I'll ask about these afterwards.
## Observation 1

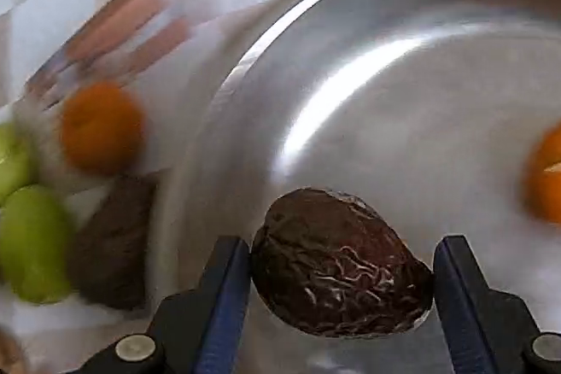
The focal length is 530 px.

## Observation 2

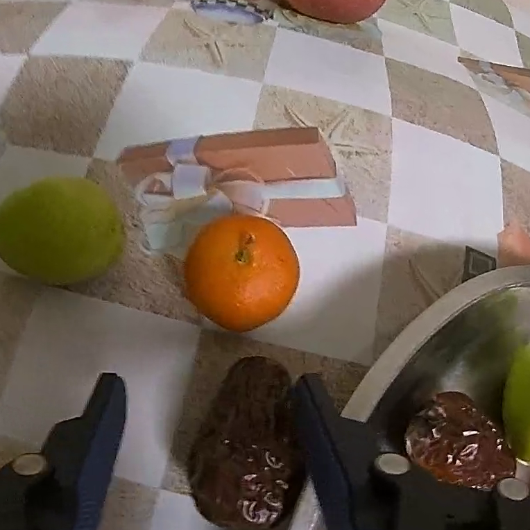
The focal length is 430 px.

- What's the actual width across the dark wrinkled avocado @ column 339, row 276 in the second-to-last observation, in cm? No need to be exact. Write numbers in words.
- four centimetres
